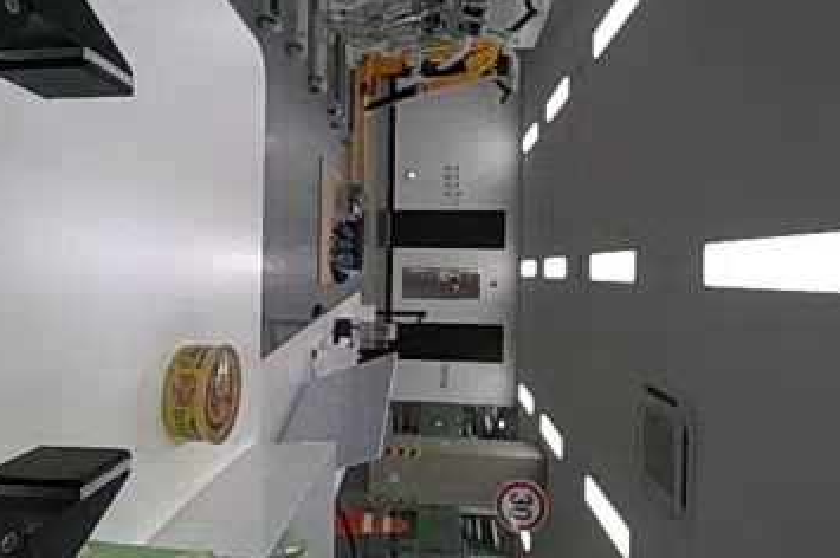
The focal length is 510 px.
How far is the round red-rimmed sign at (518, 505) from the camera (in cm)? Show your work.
Actual size ≈ 44.9 cm
Endpoints: (495, 505), (547, 505)
Apparent size = 547 - 495 = 52 px
Depth = focal length * actual size / apparent size = 510 * 44.9 / 52 = 440.4 cm
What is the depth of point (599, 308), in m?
5.454
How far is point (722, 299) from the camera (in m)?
3.103
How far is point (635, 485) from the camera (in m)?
4.283
